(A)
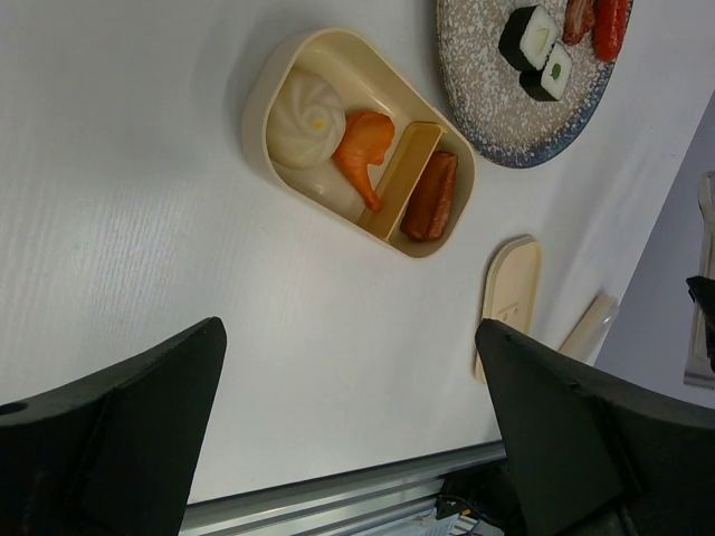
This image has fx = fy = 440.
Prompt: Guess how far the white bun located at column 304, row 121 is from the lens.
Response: Its depth is about 10.1 in.

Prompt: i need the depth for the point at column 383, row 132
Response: 12.1 in.

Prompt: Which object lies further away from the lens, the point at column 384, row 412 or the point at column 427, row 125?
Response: The point at column 384, row 412 is further away.

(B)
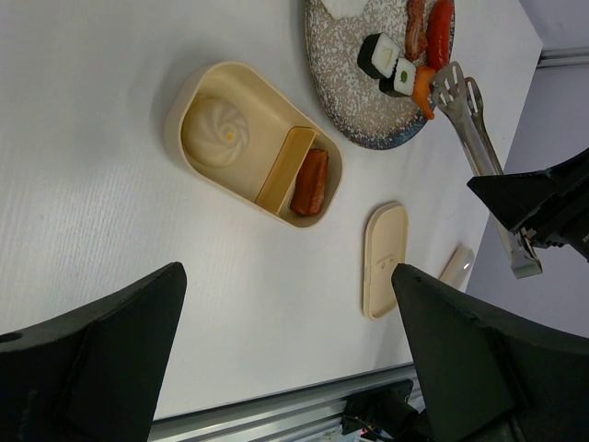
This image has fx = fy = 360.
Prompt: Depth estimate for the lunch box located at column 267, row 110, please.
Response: 14.2 in, roughly.

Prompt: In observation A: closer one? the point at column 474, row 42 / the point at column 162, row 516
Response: The point at column 162, row 516 is closest.

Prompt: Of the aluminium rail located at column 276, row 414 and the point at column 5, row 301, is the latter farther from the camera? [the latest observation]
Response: No.

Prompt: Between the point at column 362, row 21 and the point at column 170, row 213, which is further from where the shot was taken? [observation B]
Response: The point at column 362, row 21 is further.

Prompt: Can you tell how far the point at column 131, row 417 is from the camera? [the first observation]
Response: Somewhere near 3.4 in.

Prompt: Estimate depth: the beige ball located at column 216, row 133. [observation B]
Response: The beige ball located at column 216, row 133 sits about 11.7 in away.

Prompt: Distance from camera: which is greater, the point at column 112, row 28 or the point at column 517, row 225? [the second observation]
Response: the point at column 517, row 225

